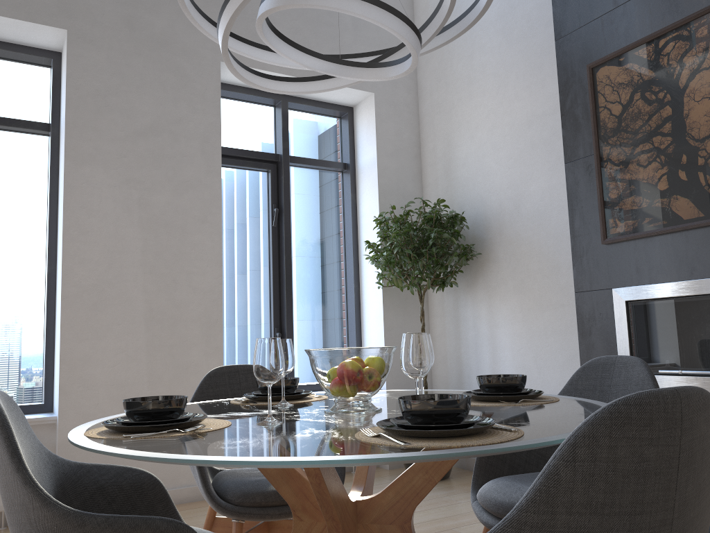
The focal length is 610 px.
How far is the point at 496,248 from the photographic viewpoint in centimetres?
441

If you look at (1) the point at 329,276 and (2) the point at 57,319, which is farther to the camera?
(1) the point at 329,276

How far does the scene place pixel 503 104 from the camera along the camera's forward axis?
4392mm

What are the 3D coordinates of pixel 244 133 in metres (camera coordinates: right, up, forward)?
(-0.89, 1.07, 4.93)

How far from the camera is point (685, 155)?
2870mm

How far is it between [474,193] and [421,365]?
3.23m

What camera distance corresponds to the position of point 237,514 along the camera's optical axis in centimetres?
213

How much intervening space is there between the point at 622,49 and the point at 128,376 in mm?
3383

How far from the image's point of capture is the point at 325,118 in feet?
17.5

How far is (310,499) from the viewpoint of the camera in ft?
5.88

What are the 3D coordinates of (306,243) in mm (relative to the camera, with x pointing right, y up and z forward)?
(-400, 193, 5098)

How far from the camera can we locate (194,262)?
4128 mm

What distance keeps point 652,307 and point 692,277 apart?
249mm

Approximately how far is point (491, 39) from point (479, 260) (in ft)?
5.33

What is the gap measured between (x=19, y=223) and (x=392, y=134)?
2.85 m

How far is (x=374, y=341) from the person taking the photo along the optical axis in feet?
16.2

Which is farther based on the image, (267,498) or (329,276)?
(329,276)

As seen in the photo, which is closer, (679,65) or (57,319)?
(679,65)

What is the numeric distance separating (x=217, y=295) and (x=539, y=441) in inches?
129

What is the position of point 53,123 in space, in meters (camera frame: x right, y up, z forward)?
(-2.01, 0.96, 4.11)

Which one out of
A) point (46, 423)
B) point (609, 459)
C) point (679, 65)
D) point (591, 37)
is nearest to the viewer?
point (609, 459)

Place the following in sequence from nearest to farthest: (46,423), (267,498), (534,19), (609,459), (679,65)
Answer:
(609,459) < (267,498) < (679,65) < (46,423) < (534,19)

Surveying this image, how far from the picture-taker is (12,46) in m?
4.04
